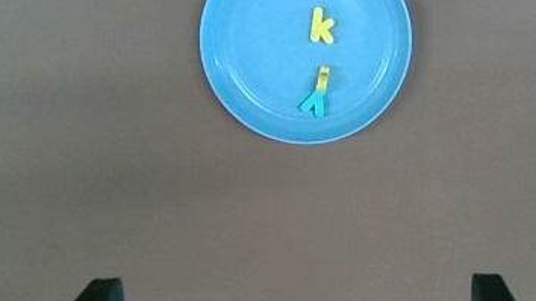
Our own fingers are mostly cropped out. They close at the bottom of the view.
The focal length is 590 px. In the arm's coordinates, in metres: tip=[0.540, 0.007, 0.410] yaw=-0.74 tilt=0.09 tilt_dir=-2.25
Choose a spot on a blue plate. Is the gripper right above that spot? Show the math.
Blue plate: at (261, 58)
Spot straight below the gripper: (325, 54)
Offset right in the image ≈ -0.062 m
Offset up in the image ≈ -0.002 m
Image right, in the arm's axes = (cos(yaw), sin(yaw)) = (cos(-0.74), sin(-0.74)) = (0.738, -0.674)
Image up, in the arm's axes = (-sin(yaw), cos(yaw)) = (0.674, 0.738)
Move = offset right * image right + offset up * image up = -0.062 * (0.738, -0.674) + (-0.002) * (0.674, 0.738) = (-0.047, 0.040) m
New position = tip + move = (0.540, 0.007) + (-0.047, 0.040) = (0.493, 0.047) m
Length of the move = sqrt((-0.047)^2 + 0.040^2) = 0.062 m
Lined up (within 0.02 m)? 0.062 >= 0.02, so no
